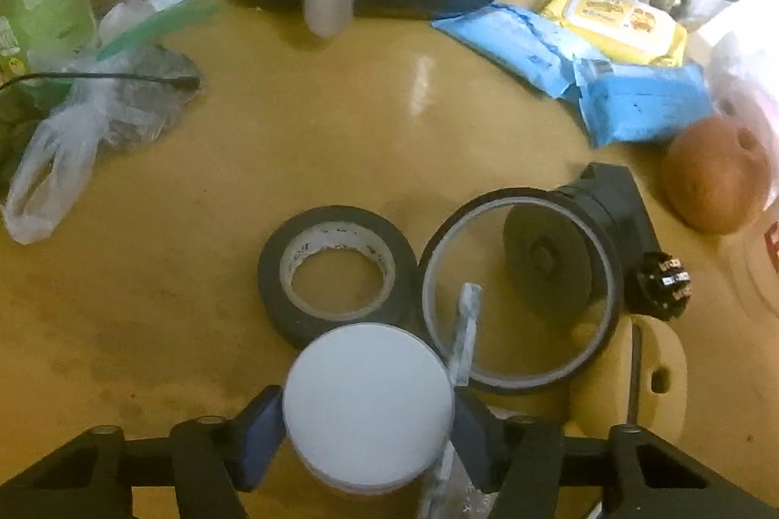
- Estimate how far from the lens the black tape roll is. Give it in cm. Leave out the unit.
= 23.6
- Estimate how far from the lens the brown fruit is. Give it in cm. Leave out the unit.
= 22.8
- Estimate how far from the lens the wooden table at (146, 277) is. Give it in cm. Leave out the unit.
= 23.0
- Estimate how far from the lens the white round container is. Give it in cm. Leave out the unit.
= 13.7
- Determine the physical width of the white round container. Give it in cm. Leave out the unit.
= 5.0
